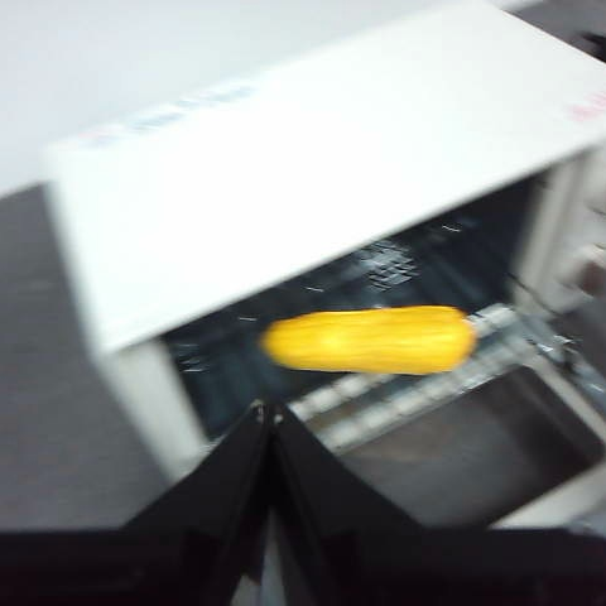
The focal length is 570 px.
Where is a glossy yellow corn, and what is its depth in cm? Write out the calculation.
Pixel: (421, 340)
Edge pixels: (261, 340), (475, 340)
Span in the image = 475 − 261 = 214 px
Actual span ≈ 13.4 cm
Depth = focal length × actual span / span in the image = 570 × 13.4 / 214 = 35.7 cm
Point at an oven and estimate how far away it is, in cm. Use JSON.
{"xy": [427, 160], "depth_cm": 32.9}
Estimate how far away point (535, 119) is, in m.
0.338
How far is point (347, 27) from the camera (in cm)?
77.7
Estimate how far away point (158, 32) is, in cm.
67.8
